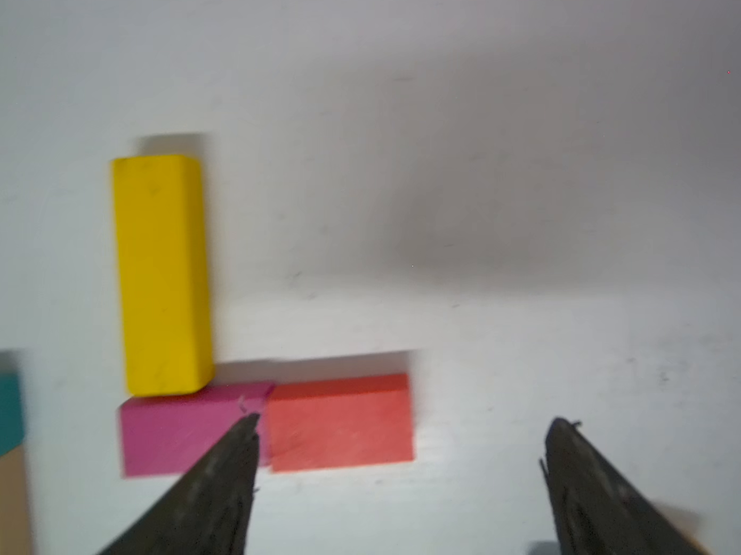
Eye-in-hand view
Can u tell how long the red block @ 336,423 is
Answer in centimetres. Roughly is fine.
6

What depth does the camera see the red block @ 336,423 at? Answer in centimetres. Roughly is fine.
15

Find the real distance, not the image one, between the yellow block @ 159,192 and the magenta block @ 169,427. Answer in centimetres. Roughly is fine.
9

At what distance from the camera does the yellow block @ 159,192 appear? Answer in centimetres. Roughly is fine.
14

